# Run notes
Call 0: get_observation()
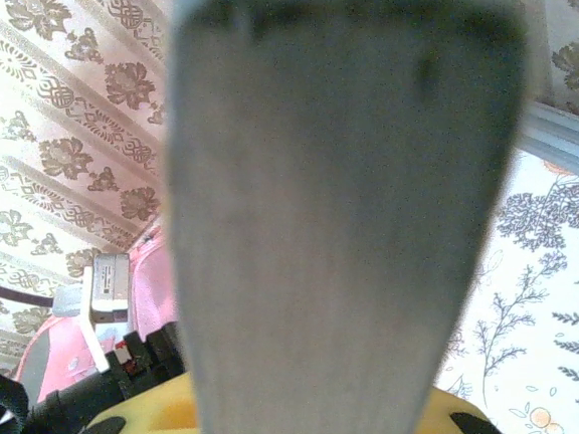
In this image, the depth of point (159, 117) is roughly 595 mm.
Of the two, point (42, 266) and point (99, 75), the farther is point (42, 266).
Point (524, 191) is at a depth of 341 mm.
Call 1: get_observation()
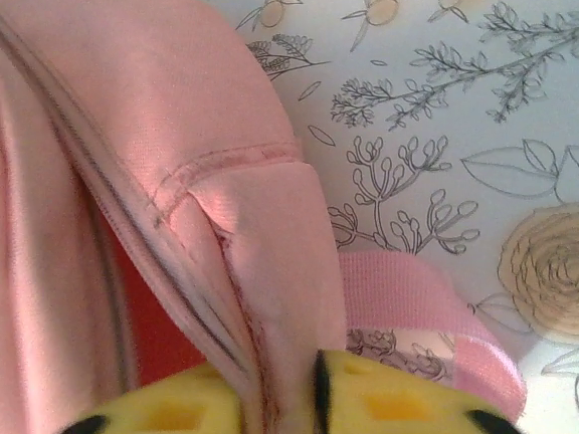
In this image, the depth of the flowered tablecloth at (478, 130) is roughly 124 mm.
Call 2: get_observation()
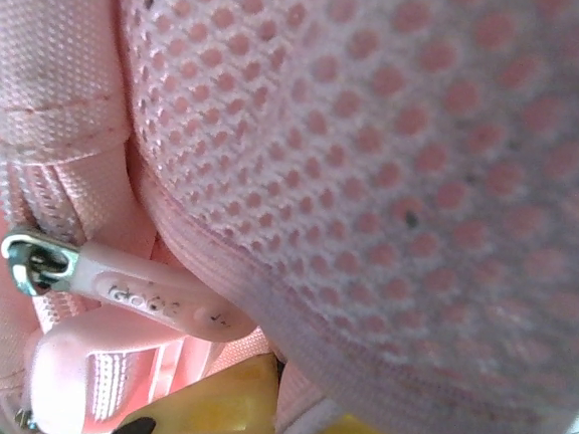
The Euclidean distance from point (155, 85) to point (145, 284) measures 39 mm.
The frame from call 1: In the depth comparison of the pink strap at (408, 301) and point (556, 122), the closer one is point (556, 122).
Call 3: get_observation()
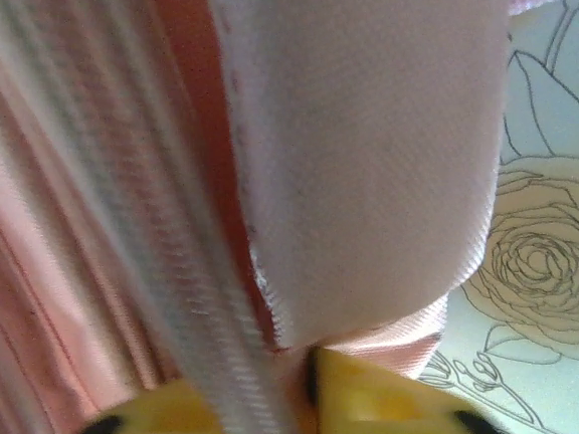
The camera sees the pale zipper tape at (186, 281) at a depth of 64 mm.
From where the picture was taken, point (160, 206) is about 62 mm away.
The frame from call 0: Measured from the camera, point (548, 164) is 341 mm away.
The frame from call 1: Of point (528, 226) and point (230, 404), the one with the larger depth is point (528, 226).
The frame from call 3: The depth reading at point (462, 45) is 67 mm.
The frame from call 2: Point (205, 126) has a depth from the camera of 66 mm.
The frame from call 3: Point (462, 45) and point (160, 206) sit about 57 mm from each other.
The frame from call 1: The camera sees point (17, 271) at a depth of 92 mm.
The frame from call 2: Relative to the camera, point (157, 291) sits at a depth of 80 mm.
